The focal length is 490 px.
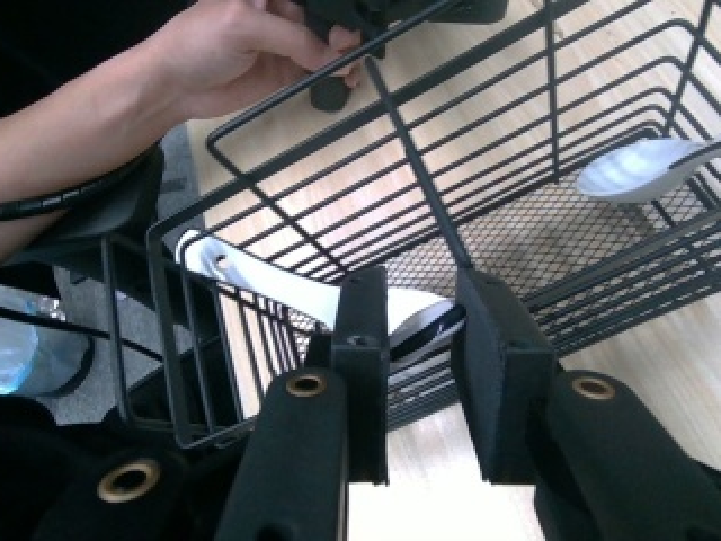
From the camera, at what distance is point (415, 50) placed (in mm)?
330

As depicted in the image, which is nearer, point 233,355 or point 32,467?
point 233,355

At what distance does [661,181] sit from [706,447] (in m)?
0.11

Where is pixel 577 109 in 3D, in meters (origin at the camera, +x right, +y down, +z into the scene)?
(0.122, -0.091, 0.272)

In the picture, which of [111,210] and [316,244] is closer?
[316,244]

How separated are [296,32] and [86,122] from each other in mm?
139

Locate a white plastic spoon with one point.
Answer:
(406, 314)

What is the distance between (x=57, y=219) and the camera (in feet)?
1.09

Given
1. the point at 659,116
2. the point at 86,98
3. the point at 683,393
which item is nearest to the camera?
the point at 683,393

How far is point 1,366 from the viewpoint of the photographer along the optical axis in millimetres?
1027

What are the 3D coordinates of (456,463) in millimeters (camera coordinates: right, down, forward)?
(46, 92, 233)

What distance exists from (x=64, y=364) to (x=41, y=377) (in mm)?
59

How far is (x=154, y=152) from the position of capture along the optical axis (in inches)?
13.82

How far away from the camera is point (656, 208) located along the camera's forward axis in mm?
232

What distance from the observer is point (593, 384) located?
7.0cm

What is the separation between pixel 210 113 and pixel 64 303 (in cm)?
124.8

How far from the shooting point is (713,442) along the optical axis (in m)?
0.20

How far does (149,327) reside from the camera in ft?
3.91
